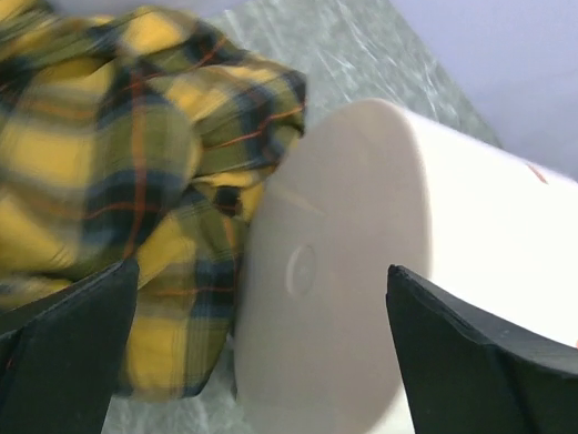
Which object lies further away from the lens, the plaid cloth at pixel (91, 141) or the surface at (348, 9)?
It's the surface at (348, 9).
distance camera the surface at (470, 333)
The surface at (470, 333) sits about 8.8 cm away.
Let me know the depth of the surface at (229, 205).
Depth: 38.6 cm.
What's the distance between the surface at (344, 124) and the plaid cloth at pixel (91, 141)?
Around 17.5 cm.
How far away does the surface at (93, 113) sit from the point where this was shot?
Roughly 32.0 cm from the viewpoint.
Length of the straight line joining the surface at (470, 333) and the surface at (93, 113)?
The distance is about 31.3 cm.
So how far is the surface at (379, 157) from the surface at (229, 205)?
~17.6 cm
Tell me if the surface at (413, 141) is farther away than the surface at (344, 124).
No.
